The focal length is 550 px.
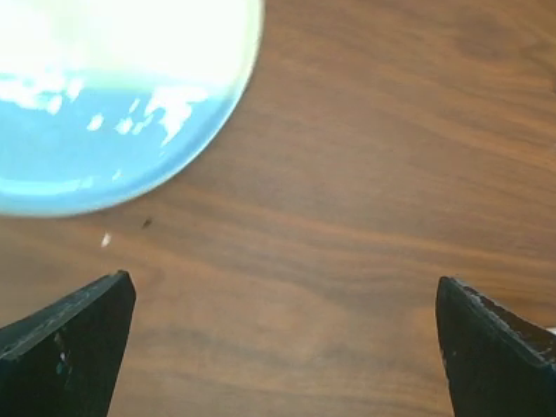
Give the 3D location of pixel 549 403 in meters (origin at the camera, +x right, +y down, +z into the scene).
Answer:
(0.042, 0.030, 0.082)

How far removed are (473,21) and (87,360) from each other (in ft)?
1.008

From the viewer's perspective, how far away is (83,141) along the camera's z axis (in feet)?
0.890

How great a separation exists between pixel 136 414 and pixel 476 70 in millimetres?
281

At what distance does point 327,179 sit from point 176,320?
4.47 inches

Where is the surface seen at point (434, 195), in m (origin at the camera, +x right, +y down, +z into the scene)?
(0.096, -0.008, 0.330)

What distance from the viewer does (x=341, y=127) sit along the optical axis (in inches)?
12.33

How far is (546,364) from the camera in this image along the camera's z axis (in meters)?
0.084

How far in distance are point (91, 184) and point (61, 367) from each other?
17.3 centimetres

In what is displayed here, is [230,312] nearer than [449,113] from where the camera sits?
Yes

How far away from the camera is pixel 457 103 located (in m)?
0.332

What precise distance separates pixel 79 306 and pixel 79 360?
12 millimetres

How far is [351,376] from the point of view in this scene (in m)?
0.320

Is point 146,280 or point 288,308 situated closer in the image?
point 146,280

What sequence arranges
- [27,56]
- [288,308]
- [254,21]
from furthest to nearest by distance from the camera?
1. [288,308]
2. [254,21]
3. [27,56]

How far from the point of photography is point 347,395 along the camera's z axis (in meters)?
0.320

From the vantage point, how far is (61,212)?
0.870 feet

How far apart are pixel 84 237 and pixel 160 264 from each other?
4.0cm

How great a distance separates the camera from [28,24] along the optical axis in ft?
0.865

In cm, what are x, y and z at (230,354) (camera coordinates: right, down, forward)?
(-2.5, 7.9, 30.1)

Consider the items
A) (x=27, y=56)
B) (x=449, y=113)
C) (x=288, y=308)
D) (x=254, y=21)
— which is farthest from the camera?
(x=449, y=113)

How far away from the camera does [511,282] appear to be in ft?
1.136

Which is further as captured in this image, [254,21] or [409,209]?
[409,209]
